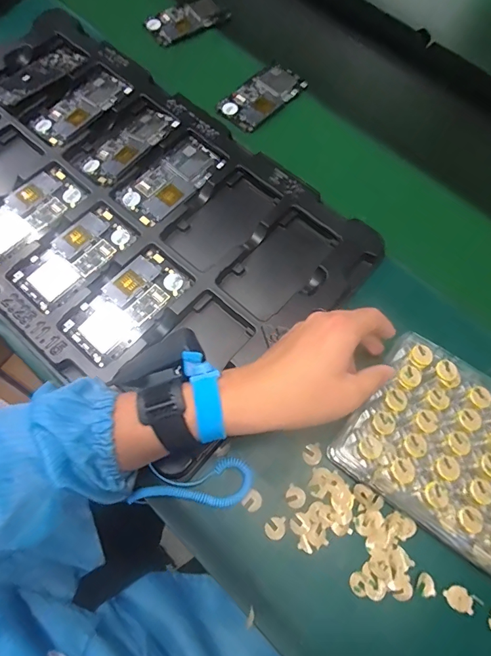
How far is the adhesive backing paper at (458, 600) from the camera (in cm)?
34.0
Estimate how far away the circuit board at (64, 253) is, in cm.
44.3
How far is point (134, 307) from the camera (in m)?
0.419
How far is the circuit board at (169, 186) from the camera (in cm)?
47.4
